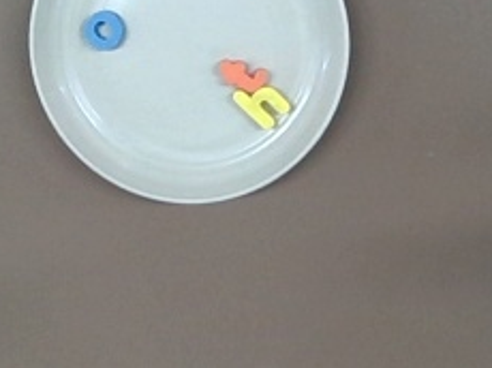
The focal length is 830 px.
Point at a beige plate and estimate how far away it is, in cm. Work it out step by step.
Location: (178, 142)
Edges: (28, 42), (349, 42)
Size in pixels = 349 - 28 = 321 px
Physical size ~ 19.9 cm
Distance from the camera = focal length * physical size / size in pixels = 830 * 19.9 / 321 = 51.5 cm
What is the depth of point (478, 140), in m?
0.54
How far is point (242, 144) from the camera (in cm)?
54.3
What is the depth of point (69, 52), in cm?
53.0
